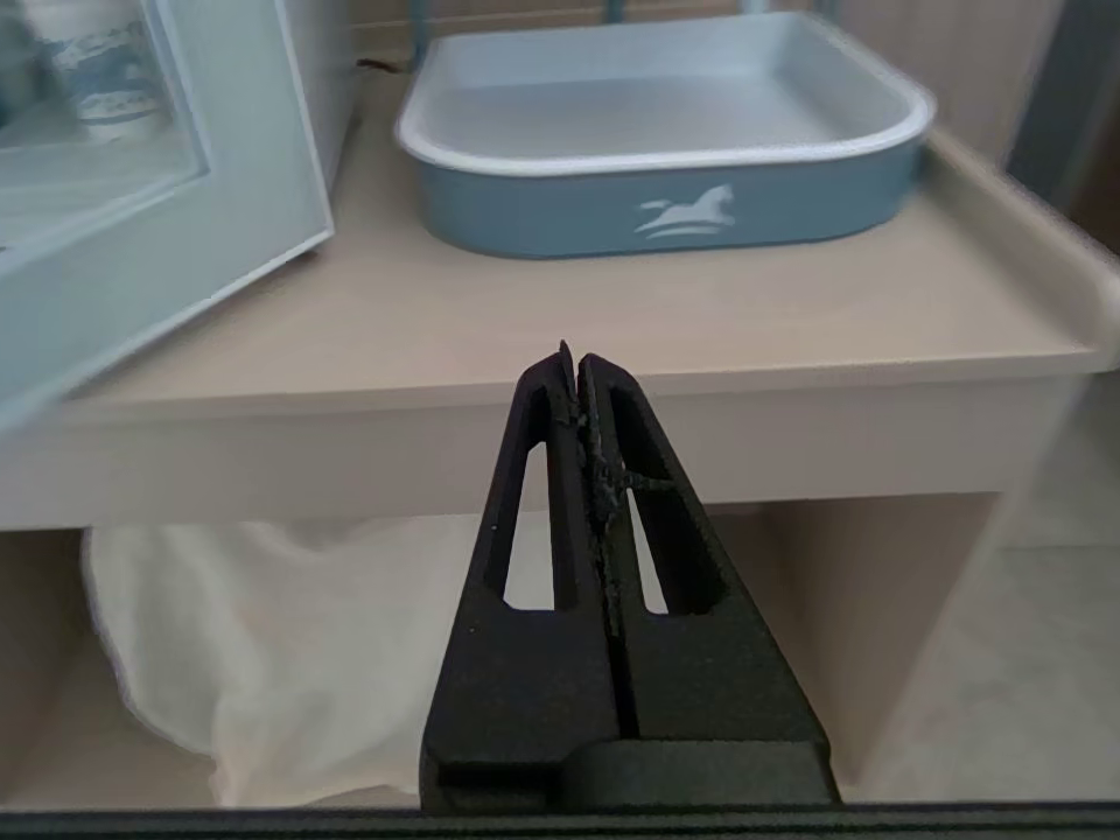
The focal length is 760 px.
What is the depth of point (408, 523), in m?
0.581
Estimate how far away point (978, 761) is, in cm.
104.2
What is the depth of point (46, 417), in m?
0.382
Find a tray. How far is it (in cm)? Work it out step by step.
Pixel: (672, 175)
Opposite edges: (406, 152), (934, 117)
Apparent size = √((934 − 406)² + (152 − 117)²) = 529 px
Physical size ≈ 31.3 cm
Distance = focal length × physical size ÷ apparent size = 760 × 31.3 ÷ 529 = 45.0 cm
